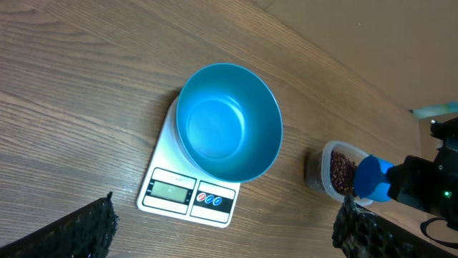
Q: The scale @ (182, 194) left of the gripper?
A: yes
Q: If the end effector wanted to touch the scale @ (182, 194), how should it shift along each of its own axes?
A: 2.8 in left, 6.6 in down and 7.8 in forward
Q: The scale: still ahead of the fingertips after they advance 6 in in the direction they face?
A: yes
